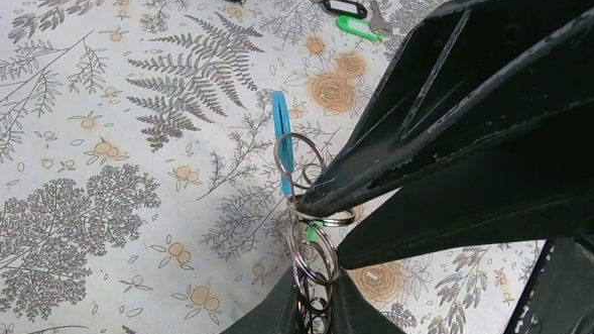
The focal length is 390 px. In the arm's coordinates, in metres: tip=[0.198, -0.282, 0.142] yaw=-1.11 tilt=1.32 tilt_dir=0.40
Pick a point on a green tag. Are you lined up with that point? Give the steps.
Green tag: pixel (356, 27)
Where the gripper would land if lowered vertically: (272, 331)
Gap right in the image: about 0.067 m
Gap up in the image: about 0.298 m
Image right, in the arm's axes = (cos(yaw), sin(yaw)) = (cos(-1.11), sin(-1.11)) = (0.445, -0.896)
Image up, in the arm's axes = (-sin(yaw), cos(yaw)) = (0.896, 0.445)
Move = gap right * image right + gap up * image up = 0.067 * (0.445, -0.896) + 0.298 * (0.896, 0.445) = (0.297, 0.073) m
Target = tip + move = (0.198, -0.282) + (0.297, 0.073) = (0.495, -0.209) m
Length of the move = sqrt(0.297^2 + 0.073^2) = 0.306 m
Lined up (within 0.02 m)? 0.306 >= 0.02, so no
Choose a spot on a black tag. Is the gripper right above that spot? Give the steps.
Black tag: pixel (340, 4)
Where the gripper would land if lowered vertically: (272, 331)
Gap right in the image: about 0.049 m
Gap up in the image: about 0.323 m
Image right, in the arm's axes = (cos(yaw), sin(yaw)) = (cos(-1.11), sin(-1.11)) = (0.445, -0.896)
Image up, in the arm's axes = (-sin(yaw), cos(yaw)) = (0.896, 0.445)
Move = gap right * image right + gap up * image up = 0.049 * (0.445, -0.896) + 0.323 * (0.896, 0.445) = (0.311, 0.100) m
Target = tip + move = (0.198, -0.282) + (0.311, 0.100) = (0.509, -0.182) m
Length of the move = sqrt(0.311^2 + 0.100^2) = 0.327 m
Lined up (within 0.02 m)? 0.327 >= 0.02, so no
